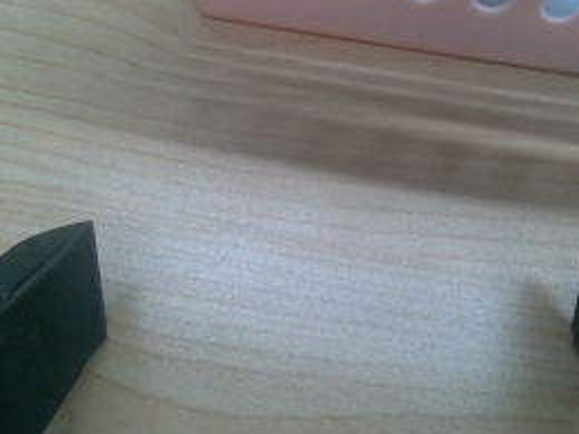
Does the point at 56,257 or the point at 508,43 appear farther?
the point at 508,43

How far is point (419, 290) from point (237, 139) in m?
0.06

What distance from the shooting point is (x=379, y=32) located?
0.430 ft

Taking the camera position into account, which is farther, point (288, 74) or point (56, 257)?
point (288, 74)

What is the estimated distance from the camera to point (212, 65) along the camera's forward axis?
132 mm

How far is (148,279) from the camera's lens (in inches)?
4.12

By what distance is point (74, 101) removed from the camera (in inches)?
5.02

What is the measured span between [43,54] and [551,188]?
0.14 meters

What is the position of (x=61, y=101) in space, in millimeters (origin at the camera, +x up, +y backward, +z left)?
(31, -127, 60)

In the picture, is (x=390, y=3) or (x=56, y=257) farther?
(x=390, y=3)

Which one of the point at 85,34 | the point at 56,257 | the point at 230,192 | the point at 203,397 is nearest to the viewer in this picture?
the point at 56,257

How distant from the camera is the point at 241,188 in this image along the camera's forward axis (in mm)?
115

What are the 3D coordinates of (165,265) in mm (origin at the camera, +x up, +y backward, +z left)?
(-11, -106, 27)

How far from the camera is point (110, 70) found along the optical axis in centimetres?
13.2

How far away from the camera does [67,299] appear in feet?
0.24

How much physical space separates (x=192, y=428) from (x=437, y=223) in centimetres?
6.7

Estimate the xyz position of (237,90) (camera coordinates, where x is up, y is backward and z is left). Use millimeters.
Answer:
(34, -128, 14)

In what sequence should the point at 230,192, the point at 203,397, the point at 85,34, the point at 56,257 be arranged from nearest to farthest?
the point at 56,257, the point at 203,397, the point at 230,192, the point at 85,34

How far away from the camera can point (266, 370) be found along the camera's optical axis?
9.6 cm

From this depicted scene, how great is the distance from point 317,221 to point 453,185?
34 mm

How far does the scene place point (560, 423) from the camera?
0.296ft

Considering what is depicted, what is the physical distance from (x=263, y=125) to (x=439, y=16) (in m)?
0.05

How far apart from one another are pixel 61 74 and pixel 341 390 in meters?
0.11
